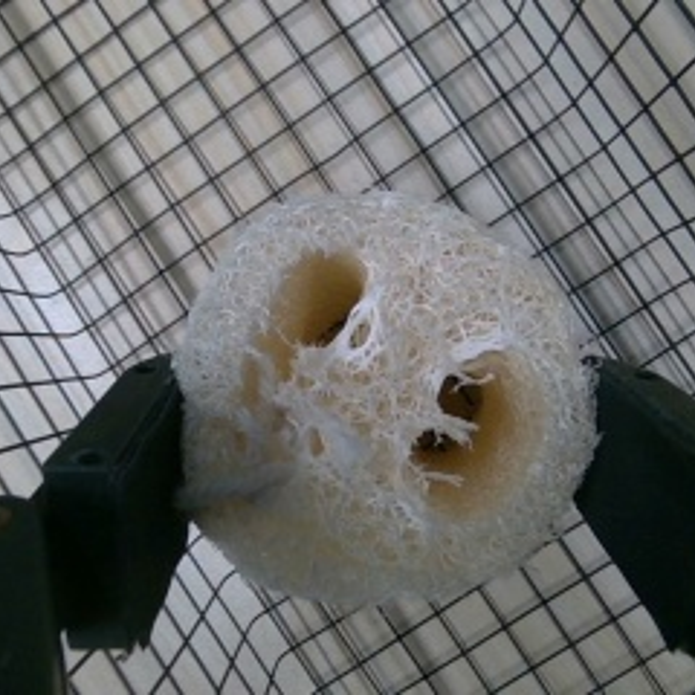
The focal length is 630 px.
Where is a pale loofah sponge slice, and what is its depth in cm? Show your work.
Pixel: (389, 438)
Edge pixels: (185, 407), (593, 389)
Span in pixels = √((593 - 185)² + (407 - 389)²) = 408 px
Real span ≈ 5.0 cm
Depth = focal length × real span / span in pixels = 630 × 5.0 / 408 = 7.7 cm
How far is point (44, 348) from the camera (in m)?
0.178
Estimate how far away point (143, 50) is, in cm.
17.5
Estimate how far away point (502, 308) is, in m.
0.076
